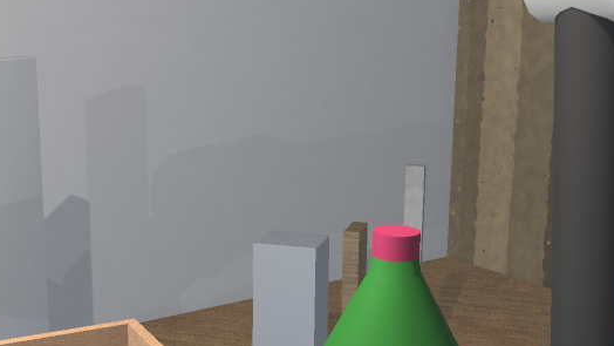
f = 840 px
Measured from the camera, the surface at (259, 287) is 262 centimetres away.
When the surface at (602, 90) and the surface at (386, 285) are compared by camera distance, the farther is the surface at (602, 90).
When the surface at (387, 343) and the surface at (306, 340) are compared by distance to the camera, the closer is the surface at (387, 343).
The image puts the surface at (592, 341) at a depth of 65 centimetres.
